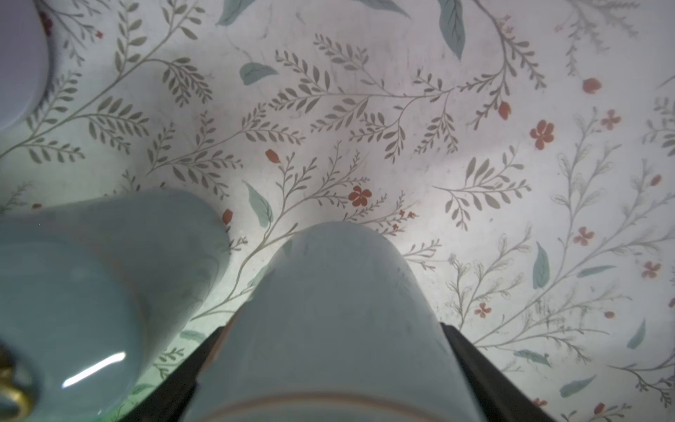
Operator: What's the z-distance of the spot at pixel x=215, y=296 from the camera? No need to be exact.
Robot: 18 centimetres.
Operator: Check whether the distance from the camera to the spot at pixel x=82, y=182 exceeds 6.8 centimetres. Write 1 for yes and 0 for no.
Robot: 1
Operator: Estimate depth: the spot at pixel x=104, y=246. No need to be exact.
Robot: 9 centimetres.
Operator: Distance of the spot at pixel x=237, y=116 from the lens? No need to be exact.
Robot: 15 centimetres.
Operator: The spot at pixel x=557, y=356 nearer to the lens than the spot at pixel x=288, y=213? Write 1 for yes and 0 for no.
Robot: 0
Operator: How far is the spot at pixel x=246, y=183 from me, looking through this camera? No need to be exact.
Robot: 16 centimetres.
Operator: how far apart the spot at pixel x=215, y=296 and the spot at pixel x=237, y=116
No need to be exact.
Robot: 12 centimetres.
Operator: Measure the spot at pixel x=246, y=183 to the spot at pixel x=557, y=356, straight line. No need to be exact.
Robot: 28 centimetres.
